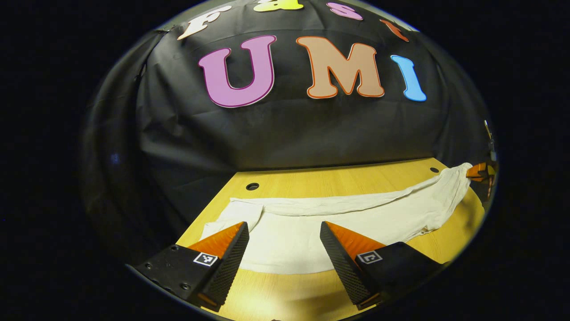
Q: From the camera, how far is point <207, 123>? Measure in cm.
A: Depth: 48.9 cm.
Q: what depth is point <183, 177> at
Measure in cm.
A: Looks like 58.7 cm.
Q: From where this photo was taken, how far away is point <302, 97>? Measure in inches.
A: Approximately 17.4 in.
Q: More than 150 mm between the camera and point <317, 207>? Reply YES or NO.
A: YES
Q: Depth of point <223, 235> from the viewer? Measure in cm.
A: About 10.6 cm.
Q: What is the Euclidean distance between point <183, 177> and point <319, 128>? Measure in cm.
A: That's roughly 68.6 cm.
